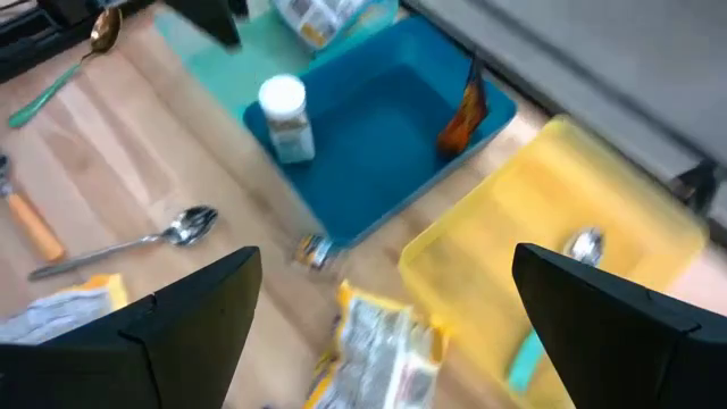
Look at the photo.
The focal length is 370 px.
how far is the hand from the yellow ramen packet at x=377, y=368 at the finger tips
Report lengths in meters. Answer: approximately 0.234 m
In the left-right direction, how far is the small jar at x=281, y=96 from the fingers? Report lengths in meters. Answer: left by 0.088 m
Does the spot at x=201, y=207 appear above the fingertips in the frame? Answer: yes
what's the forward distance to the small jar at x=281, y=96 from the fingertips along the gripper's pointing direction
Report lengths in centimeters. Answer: approximately 27.0 cm
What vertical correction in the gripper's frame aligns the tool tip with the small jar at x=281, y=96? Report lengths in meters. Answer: up by 0.027 m
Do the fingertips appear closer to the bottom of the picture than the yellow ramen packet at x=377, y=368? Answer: no
